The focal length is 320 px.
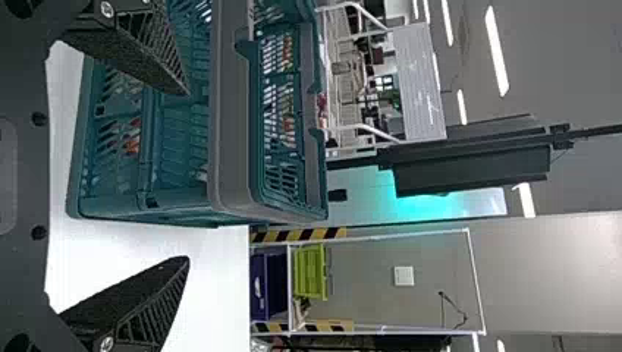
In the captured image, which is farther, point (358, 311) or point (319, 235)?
point (319, 235)

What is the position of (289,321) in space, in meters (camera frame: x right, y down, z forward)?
(-0.159, 0.899, 1.937)

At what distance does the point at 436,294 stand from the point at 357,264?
1.777 ft

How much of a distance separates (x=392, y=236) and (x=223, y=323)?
5.107ft

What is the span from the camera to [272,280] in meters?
2.047

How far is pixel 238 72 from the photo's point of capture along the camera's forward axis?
34.8cm

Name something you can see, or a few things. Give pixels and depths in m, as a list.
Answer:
- basket [231, 110]: 0.340 m

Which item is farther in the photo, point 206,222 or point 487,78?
point 487,78

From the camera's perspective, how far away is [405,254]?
7.100ft

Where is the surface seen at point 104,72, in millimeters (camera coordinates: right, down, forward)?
(-276, -134, 413)

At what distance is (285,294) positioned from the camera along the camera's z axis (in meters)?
2.130

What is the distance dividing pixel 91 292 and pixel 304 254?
168.3 cm

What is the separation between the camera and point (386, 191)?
2.320 m

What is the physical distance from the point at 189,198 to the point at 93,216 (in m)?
0.147

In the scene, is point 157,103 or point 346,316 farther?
point 346,316

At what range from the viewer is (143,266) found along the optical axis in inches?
18.65

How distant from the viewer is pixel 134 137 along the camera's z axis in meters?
0.391

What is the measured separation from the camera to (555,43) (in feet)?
9.843
